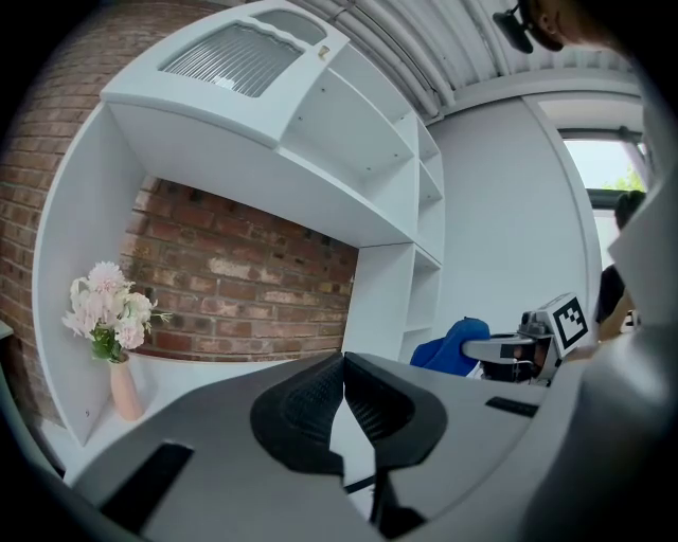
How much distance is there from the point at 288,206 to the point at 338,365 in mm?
368

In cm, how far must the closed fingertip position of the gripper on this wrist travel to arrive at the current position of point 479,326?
22.7

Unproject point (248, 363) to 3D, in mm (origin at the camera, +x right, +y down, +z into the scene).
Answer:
(-270, 258, 380)

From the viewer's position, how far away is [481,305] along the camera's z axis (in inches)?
28.17

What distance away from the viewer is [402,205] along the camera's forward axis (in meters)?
0.48

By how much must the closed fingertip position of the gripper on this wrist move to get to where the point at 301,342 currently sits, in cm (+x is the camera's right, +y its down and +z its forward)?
(-16.8, 21.1, 45.9)

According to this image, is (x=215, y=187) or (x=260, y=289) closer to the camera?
(x=215, y=187)

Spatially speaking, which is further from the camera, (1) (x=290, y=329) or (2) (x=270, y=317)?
(1) (x=290, y=329)

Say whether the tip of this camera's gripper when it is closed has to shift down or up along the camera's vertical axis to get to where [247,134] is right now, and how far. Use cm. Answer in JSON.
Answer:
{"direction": "up", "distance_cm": 23.8}

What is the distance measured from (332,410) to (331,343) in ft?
2.02

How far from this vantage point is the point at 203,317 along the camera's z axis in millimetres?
364

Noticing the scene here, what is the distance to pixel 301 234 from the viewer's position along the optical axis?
0.56 m

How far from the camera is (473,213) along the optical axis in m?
0.81

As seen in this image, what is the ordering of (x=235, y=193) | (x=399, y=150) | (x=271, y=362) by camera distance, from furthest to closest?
(x=399, y=150) > (x=271, y=362) > (x=235, y=193)

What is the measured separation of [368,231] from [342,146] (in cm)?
35.4

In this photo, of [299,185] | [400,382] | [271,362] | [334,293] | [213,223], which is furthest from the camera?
[334,293]

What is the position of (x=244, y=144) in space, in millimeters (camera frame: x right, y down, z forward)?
(-142, -185, 171)

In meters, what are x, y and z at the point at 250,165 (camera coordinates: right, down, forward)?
(-0.157, -0.181, 0.218)

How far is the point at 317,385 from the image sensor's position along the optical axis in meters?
0.08

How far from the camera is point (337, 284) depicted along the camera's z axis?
0.67 meters

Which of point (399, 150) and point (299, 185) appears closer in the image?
point (299, 185)

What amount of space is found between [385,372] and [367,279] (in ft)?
1.60

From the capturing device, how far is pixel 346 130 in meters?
0.42

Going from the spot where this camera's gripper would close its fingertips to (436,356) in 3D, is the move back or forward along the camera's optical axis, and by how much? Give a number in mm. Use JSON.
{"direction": "forward", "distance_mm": 92}

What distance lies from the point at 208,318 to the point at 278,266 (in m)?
0.27

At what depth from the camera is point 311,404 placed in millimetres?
69

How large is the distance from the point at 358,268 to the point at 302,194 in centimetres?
36.4
